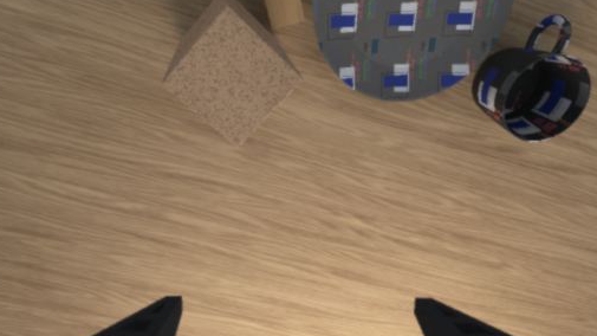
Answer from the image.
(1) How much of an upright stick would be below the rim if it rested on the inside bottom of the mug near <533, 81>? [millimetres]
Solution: 76 millimeters.
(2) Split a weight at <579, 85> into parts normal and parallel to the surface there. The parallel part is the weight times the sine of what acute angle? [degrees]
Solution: 87 deg.
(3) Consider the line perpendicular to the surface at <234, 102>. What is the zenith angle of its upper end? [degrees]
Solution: 0 deg.
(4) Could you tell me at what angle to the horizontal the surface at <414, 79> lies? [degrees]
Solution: 20 deg.
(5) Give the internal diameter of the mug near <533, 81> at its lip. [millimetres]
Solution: 90 millimeters.
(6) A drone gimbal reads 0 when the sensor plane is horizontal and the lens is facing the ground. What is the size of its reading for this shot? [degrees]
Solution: 26 deg.
